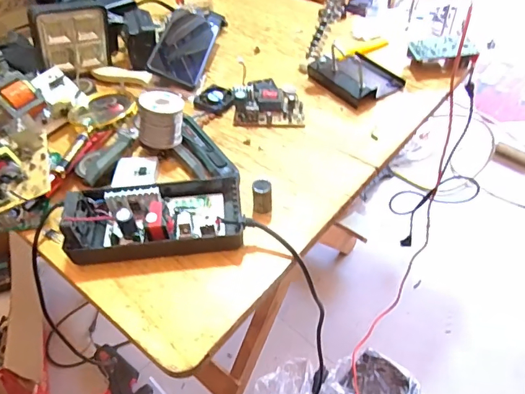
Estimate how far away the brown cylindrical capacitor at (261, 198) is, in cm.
48.3
